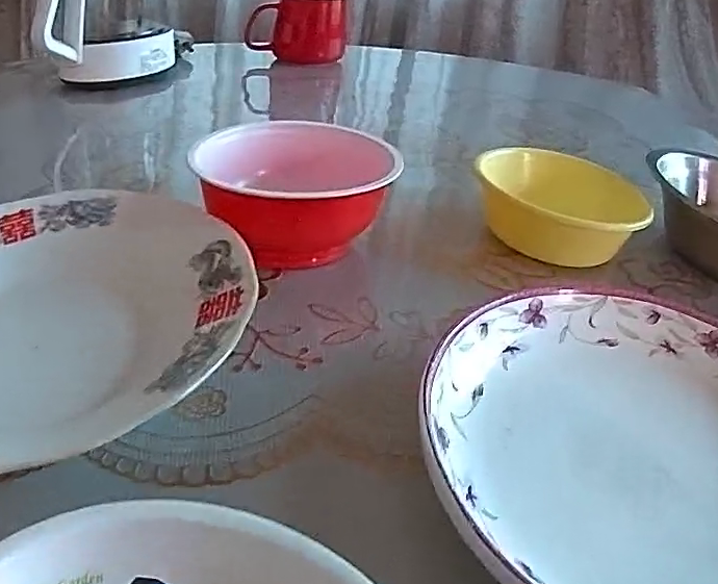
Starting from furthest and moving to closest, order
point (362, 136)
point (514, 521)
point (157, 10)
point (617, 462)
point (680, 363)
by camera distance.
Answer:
point (157, 10)
point (362, 136)
point (680, 363)
point (617, 462)
point (514, 521)

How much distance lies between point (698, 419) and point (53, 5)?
2.111 feet

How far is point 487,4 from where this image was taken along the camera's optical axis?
5.826 ft

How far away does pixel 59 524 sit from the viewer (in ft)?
0.53

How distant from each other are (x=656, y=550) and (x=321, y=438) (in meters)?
0.13

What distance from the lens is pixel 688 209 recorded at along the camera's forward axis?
1.237 feet

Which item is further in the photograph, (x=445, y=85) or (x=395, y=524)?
(x=445, y=85)

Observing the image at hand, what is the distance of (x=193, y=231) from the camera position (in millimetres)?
303

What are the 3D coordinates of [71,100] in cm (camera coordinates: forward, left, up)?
(59.6, 29.9, 20.5)

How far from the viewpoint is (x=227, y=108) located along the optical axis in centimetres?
57.9

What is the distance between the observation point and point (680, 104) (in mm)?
1723

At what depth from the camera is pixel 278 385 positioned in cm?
26.4

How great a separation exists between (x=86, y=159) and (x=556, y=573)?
436 mm

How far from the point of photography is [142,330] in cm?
27.7

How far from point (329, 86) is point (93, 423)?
0.53m

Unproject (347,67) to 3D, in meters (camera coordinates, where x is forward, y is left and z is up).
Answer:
(0.746, 0.020, 0.274)

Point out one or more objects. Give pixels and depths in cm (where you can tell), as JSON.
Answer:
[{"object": "red mug", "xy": [307, 27], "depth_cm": 71.9}, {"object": "white-and-glass kettle", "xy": [109, 11]}, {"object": "purple-rimmed floral plate", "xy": [640, 470], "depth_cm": 23.2}, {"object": "red bowl", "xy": [297, 204], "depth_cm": 30.0}, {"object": "yellow bowl", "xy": [562, 204]}]

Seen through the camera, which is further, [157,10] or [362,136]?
[157,10]
